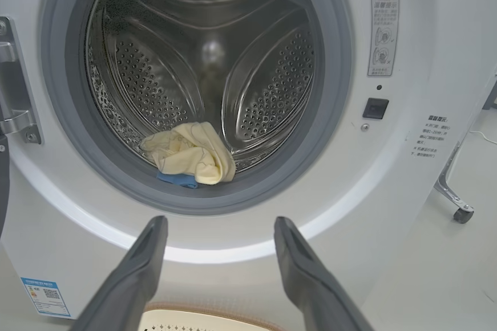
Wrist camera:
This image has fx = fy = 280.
camera fixed. does the castor wheel move left or right to get centred horizontally?
Answer: Left
With an aperture of 2 inches, is the gripper too narrow for the cream-yellow garment at pixel 186,149?
Answer: Yes
When the castor wheel is moved to the cream-yellow garment at pixel 186,149, does it go right or left in the photo?
Answer: Left
does moving the cream-yellow garment at pixel 186,149 to the castor wheel mean bringing it closer to the camera or farther from the camera?
Answer: Farther
On screen, is the castor wheel positioned down or up compared with the cream-yellow garment at pixel 186,149?
Answer: Down
